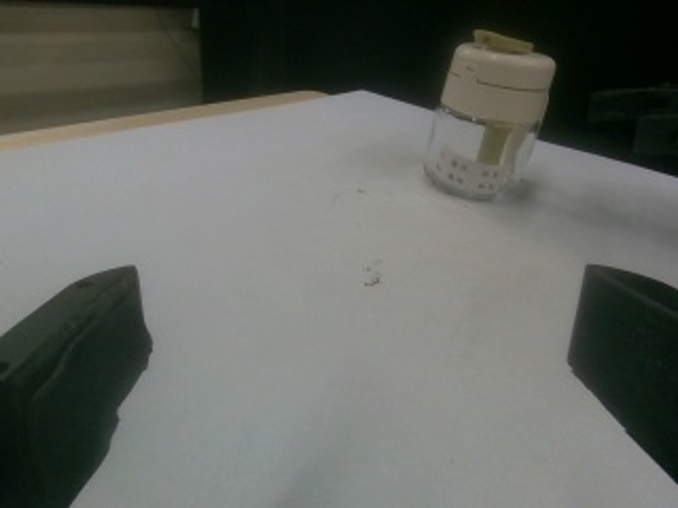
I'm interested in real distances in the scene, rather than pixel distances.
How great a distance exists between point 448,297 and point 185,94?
175.1 cm

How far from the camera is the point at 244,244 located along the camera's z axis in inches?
11.24

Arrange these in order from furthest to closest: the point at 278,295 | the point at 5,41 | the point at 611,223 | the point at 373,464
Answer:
the point at 5,41, the point at 611,223, the point at 278,295, the point at 373,464

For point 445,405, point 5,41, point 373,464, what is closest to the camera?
point 373,464

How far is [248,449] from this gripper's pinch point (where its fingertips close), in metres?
0.09

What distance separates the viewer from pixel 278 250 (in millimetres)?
285

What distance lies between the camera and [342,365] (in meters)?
0.21

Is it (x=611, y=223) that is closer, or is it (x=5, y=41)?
(x=611, y=223)

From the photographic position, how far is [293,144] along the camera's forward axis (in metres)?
0.46

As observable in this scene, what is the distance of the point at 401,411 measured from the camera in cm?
19.2

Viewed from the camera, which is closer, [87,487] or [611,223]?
[87,487]

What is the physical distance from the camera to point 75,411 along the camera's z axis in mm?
64

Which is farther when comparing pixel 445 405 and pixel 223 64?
pixel 223 64

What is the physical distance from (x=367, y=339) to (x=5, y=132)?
1.53 metres

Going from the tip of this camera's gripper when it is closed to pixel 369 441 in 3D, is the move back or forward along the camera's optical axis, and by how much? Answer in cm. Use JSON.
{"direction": "forward", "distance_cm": 6.5}

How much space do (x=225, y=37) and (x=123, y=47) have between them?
522 mm

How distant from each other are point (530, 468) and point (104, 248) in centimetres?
23.9

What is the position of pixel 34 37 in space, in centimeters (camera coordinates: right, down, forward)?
(-87.8, -62.8, 125.7)

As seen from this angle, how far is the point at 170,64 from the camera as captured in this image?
1.64 m

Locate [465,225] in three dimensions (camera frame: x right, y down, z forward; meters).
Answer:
(0.095, -0.022, 0.357)

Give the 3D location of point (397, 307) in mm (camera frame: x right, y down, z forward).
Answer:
(31, 30, 254)

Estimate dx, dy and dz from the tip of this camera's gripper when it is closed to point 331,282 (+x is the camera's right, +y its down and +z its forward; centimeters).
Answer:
(-0.8, 1.0, 15.1)

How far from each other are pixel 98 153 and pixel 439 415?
0.34 m

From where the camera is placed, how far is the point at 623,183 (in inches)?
19.71

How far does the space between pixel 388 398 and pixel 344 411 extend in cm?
2.2

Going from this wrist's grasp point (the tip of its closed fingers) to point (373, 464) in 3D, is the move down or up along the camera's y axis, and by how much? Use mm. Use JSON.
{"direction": "down", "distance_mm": 71}

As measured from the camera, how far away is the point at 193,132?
1.476 feet
